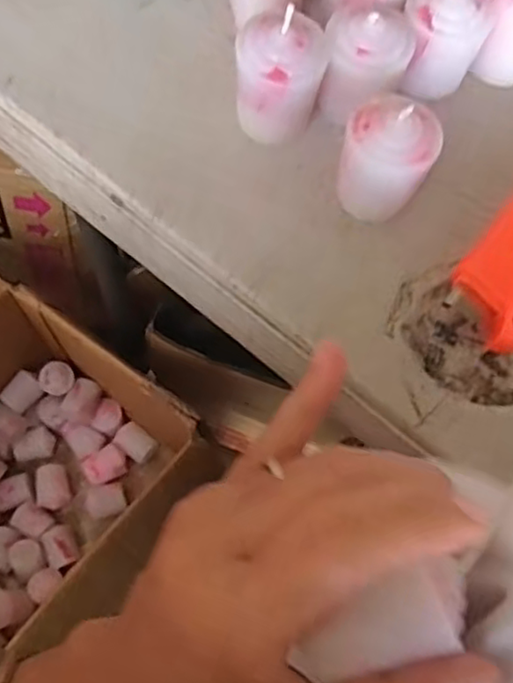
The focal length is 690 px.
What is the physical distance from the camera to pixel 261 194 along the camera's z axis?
12.27 inches

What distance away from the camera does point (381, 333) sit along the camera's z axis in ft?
0.95

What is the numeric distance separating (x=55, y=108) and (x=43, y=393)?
0.55 m

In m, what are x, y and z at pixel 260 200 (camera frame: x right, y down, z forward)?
(0.002, -0.063, 0.311)

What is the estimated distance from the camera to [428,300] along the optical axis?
29.7 cm

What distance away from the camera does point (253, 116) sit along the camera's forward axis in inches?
11.89

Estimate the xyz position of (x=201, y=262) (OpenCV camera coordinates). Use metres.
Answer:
(-0.024, -0.034, 0.301)

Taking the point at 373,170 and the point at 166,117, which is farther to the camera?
the point at 166,117

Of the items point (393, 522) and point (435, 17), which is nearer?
point (393, 522)

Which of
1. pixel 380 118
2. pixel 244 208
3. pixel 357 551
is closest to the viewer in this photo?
pixel 357 551

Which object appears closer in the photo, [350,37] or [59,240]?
[350,37]

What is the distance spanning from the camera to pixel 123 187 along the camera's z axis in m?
0.31

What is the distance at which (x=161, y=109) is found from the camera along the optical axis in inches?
12.77

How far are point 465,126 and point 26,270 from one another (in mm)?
586

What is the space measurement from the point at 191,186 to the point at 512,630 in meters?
0.22

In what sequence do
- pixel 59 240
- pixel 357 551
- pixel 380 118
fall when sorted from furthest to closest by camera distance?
pixel 59 240, pixel 380 118, pixel 357 551

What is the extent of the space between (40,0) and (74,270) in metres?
0.47

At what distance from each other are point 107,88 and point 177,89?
0.109ft

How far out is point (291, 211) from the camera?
1.016 ft

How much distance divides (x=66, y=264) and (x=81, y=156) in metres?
0.49

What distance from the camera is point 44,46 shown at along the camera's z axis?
0.34 meters

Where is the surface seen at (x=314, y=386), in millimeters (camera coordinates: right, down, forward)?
(18, 14, 216)

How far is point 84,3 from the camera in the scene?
1.160 ft
